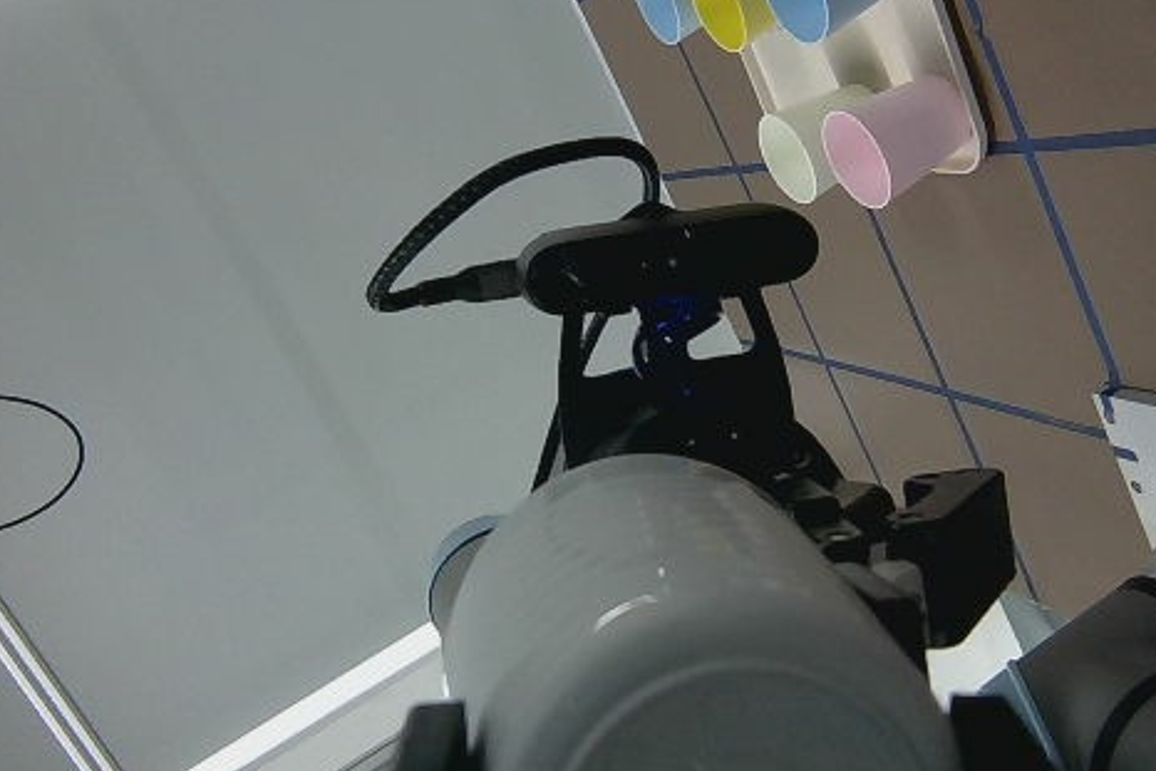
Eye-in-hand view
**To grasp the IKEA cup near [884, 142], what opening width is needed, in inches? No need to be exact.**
3 in

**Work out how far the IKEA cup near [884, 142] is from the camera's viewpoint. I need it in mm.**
774 mm

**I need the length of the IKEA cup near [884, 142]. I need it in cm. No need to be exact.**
10 cm

